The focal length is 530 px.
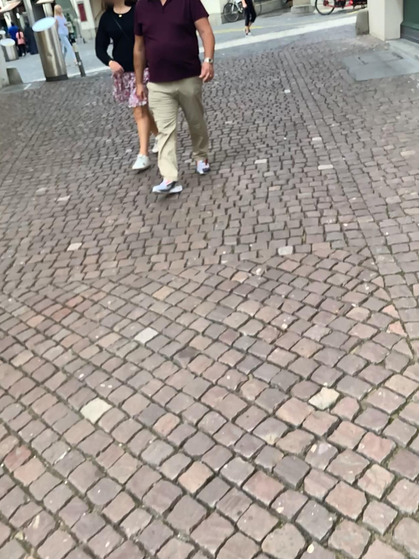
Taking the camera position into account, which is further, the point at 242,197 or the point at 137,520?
the point at 242,197

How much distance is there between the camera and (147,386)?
2.26 metres

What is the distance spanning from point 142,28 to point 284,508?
3726 mm

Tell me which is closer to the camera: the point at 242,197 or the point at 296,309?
the point at 296,309

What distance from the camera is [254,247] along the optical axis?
3149 mm

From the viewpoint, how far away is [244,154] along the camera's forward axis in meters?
4.57

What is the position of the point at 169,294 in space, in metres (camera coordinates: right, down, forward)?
(-0.21, 0.08, 2.87)

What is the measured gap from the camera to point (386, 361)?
82.8 inches

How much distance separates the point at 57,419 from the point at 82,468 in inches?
12.7

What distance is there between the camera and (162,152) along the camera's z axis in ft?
15.1

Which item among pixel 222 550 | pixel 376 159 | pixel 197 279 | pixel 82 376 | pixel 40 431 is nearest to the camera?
pixel 222 550

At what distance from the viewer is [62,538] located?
173 cm

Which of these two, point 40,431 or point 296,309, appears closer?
point 40,431

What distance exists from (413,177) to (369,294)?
1.45m

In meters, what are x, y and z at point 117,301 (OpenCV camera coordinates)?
(-0.50, 0.12, 2.91)

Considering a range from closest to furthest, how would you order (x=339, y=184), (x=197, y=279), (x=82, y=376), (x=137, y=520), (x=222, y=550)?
(x=222, y=550), (x=137, y=520), (x=82, y=376), (x=197, y=279), (x=339, y=184)

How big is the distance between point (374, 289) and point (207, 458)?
3.92ft

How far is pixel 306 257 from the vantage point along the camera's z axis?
294 cm

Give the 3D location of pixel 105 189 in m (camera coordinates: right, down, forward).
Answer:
(-0.90, -0.77, 4.58)

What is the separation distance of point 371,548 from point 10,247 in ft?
10.6

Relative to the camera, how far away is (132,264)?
3268mm

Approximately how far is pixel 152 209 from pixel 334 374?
2280 mm

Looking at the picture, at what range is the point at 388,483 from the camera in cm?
164
